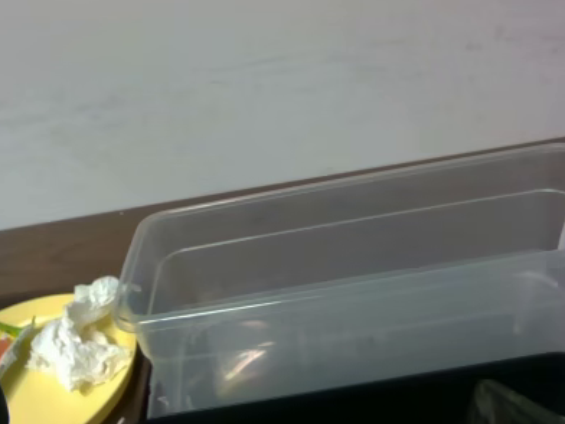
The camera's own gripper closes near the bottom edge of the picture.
Lateral shift needed to align the end effector with the plate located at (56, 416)? About 12.1 cm to the left.
depth of the plate That's 32.2 cm.
